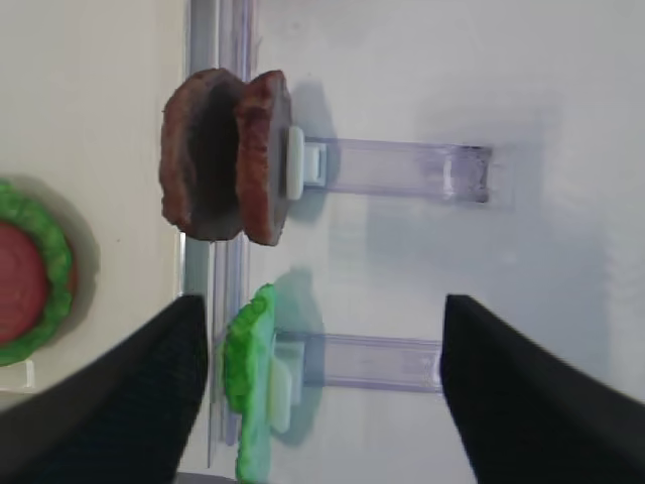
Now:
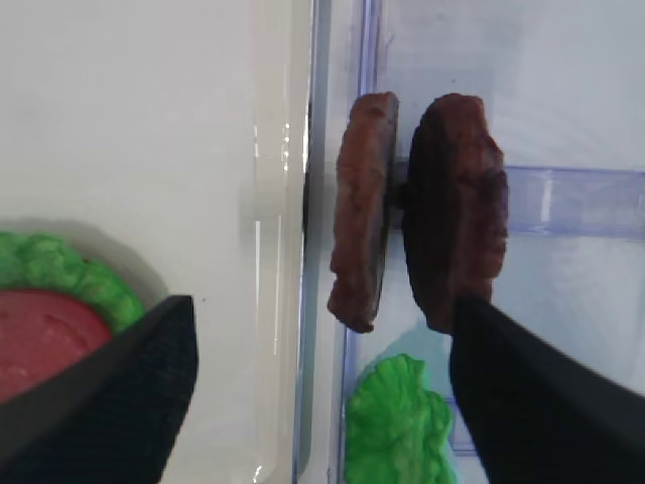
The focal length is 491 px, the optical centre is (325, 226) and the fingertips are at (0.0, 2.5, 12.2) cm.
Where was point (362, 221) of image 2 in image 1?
[171, 144]
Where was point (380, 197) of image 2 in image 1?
[184, 127]
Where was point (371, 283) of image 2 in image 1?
[184, 189]
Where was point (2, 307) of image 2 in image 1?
out of view
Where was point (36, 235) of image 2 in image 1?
out of view
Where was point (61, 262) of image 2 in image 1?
[6, 198]
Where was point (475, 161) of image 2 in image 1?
[247, 102]
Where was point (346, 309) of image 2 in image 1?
[171, 211]
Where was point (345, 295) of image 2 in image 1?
[168, 200]
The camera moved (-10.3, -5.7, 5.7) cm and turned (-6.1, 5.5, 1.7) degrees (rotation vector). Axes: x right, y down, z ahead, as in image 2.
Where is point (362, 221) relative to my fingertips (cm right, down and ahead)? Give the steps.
Match in image 1: (171, 144)
Lens distortion: small
Corrected for the turn = (171, 144) rotated by (6.1, -5.5, -1.7) degrees = (110, 91)
Shift in x = 110 - 362 = -252 px
Pixels from centre = 110 - 325 = -215 px
Depth = (focal length · move right - pixels from centre · move ahead) / shift = (491 · (-10.3) - (-215) · 5.7) / (-252) = (-5057.3 - (-1225.5)) / (-252) = -3831.8 / (-252) = 15.2 cm
Right of the camera = (x - centre x) · depth / focal length = (362 - 325) · 15.2 / 491 = 1.1 cm
Down from the camera = (y - centre y) · depth / focal length = (221 - 226) · 15.2 / 491 = -0.2 cm
Offset = (right, down, depth) - fingertips = (1.1, -0.2, 15.2) - (0.0, 2.5, 12.2) = (1.1, -2.7, 3.0) cm
Between the fingers? no
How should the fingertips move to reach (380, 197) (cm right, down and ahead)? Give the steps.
Match in image 1: (184, 127)
Lens distortion: small
Corrected for the turn = (184, 127) rotated by (6.1, -5.5, -1.7) degrees = (123, 72)
Shift in x = 123 - 380 = -257 px
Pixels from centre = 123 - 325 = -202 px
Depth = (focal length · move right - pixels from centre · move ahead) / shift = (491 · (-10.3) - (-202) · 5.7) / (-257) = (-5057.3 - (-1151.4)) / (-257) = -3905.9 / (-257) = 15.2 cm
Right of the camera = (x - centre x) · depth / focal length = (380 - 325) · 15.2 / 491 = 1.7 cm
Down from the camera = (y - centre y) · depth / focal length = (197 - 226) · 15.2 / 491 = -0.9 cm
Offset = (right, down, depth) - fingertips = (1.7, -0.9, 15.2) - (0.0, 2.5, 12.2) = (1.7, -3.4, 3.0) cm
Between the fingers? no
